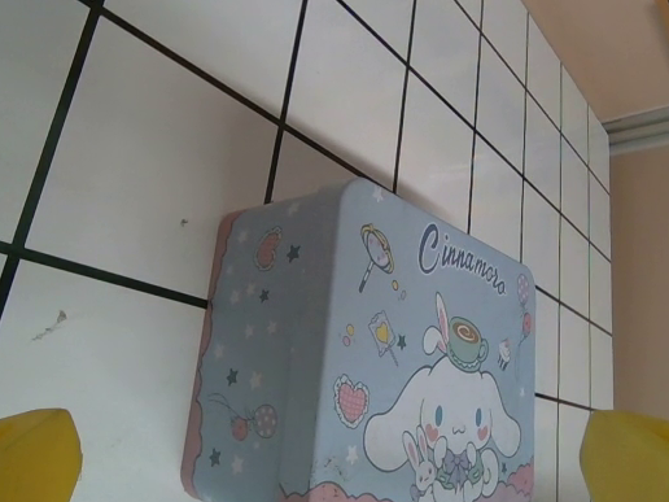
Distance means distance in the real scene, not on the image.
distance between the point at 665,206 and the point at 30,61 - 80 centimeters
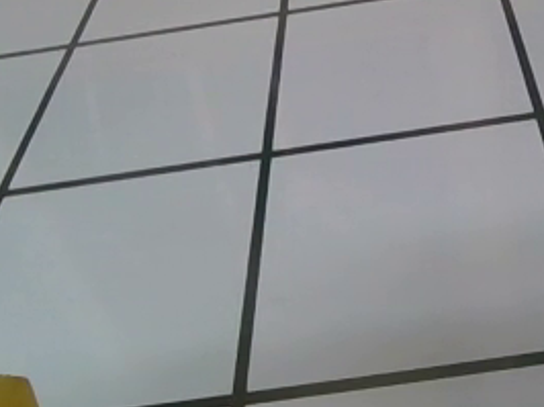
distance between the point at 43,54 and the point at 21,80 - 2 centimeters
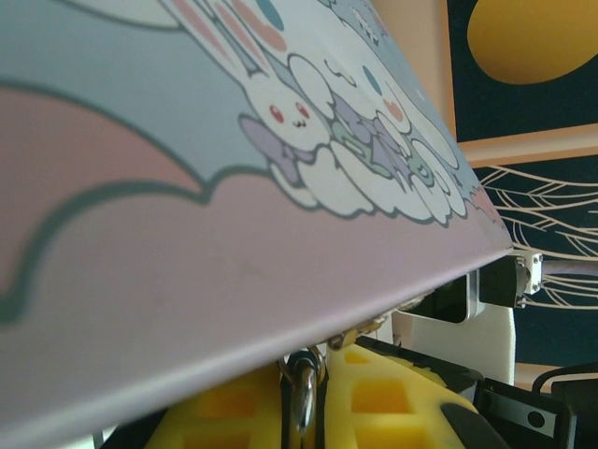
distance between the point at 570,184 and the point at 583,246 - 9 centimeters
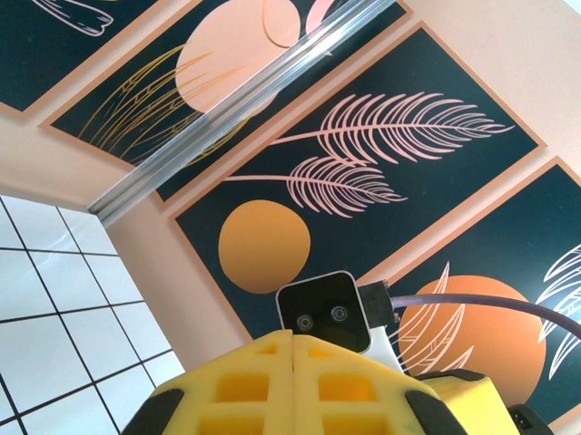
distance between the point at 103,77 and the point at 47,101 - 8 centimeters
